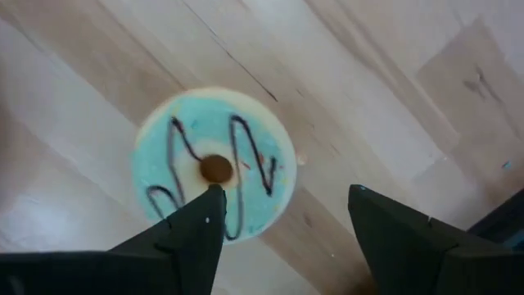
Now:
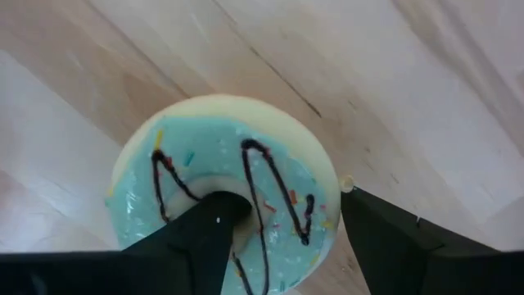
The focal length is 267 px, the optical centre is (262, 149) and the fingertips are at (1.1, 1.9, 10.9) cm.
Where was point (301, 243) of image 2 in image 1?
[266, 194]
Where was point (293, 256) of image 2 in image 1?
[261, 203]
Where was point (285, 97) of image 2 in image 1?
[252, 88]
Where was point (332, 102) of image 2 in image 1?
[285, 91]
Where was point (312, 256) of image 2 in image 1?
[274, 205]
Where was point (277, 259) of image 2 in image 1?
[248, 206]
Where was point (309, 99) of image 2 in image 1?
[269, 89]
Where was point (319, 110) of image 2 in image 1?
[276, 97]
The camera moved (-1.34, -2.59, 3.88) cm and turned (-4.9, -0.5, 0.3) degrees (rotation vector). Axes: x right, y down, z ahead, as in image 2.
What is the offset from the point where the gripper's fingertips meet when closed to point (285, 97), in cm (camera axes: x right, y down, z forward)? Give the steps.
Same point in image 1: (252, 88)
Lens distortion: small
With the camera's turn undone = (252, 88) rotated by (4.9, 0.5, -0.3) degrees = (254, 64)
Parallax in y = 64 - 97 = -33 px
Pixels from centre = 64 - 149 = -85 px
Depth = (focal length * move down - pixels from centre * move ahead) / parallax = (267 * (-2.59) - (-85) * 3.88) / (-33) = (-691.53 - (-329.8)) / (-33) = -361.73 / (-33) = 11.0 cm
Right of the camera = (x - centre x) * depth / focal length = (285 - 262) * 11.0 / 267 = 0.9 cm
Down from the camera = (y - centre y) * depth / focal length = (97 - 149) * 11.0 / 267 = -2.1 cm
From the fingertips = (right, down, depth) - fingertips = (0.9, -2.1, 11.0) - (1.1, 1.9, 10.9) = (-0.2, -4.0, 0.1) cm
Between the fingers? no
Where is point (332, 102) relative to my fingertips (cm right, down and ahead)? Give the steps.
Same point in image 1: (285, 91)
Lens distortion: small
With the camera's turn undone = (285, 91) rotated by (4.9, 0.5, -0.3) degrees = (288, 66)
Parallax in x = 288 - 332 = -44 px
Pixels from centre = 288 - 262 = 26 px
Depth = (focal length * move right - pixels from centre * move ahead) / parallax = (267 * (-1.34) - 26 * 3.88) / (-44) = (-357.78 - 100.88) / (-44) = -458.66 / (-44) = 10.4 cm
Right of the camera = (x - centre x) * depth / focal length = (332 - 262) * 10.4 / 267 = 2.7 cm
Down from the camera = (y - centre y) * depth / focal length = (102 - 149) * 10.4 / 267 = -1.8 cm
From the fingertips = (right, down, depth) - fingertips = (2.7, -1.8, 10.4) - (1.1, 1.9, 10.9) = (1.6, -3.7, -0.5) cm
Between the fingers? no
